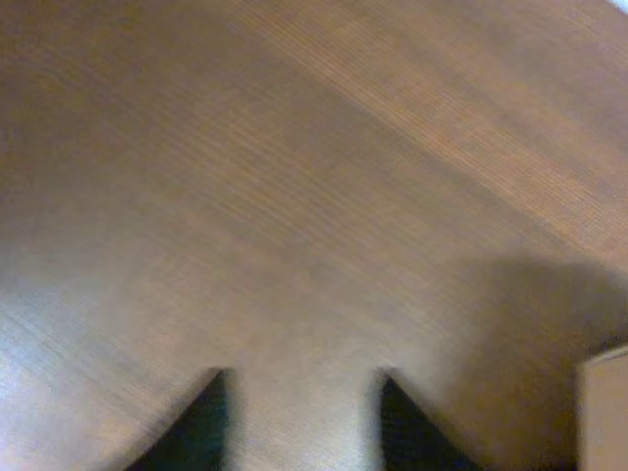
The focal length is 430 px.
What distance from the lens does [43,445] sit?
29.6 centimetres

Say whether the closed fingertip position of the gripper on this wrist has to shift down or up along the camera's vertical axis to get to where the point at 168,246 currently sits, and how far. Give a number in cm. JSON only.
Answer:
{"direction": "up", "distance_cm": 2.6}

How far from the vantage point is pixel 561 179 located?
0.29 meters

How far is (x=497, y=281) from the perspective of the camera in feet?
0.97

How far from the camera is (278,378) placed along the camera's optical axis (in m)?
0.30

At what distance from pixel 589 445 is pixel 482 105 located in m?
0.23

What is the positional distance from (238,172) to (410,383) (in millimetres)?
189

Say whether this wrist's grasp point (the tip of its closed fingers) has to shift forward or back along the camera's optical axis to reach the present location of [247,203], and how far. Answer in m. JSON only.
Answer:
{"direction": "forward", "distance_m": 0.193}

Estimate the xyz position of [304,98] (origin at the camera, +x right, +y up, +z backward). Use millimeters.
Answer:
(-7, 92, -285)

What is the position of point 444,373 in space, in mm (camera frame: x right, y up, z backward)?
(92, -97, -298)

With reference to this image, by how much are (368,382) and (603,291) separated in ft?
0.58

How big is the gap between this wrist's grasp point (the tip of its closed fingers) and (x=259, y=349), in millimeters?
208

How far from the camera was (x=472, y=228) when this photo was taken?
29.2 centimetres

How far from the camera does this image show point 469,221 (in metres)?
0.29

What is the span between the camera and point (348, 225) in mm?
290

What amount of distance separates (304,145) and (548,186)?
0.17 metres

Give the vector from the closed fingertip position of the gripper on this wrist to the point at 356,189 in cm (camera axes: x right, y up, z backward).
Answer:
(3.0, 6.5, -19.4)

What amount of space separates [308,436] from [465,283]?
0.15 m

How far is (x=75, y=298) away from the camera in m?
0.29

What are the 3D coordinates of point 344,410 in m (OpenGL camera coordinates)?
(0.022, -0.123, -0.298)

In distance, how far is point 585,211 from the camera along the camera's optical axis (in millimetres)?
293

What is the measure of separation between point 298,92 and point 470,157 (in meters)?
0.12
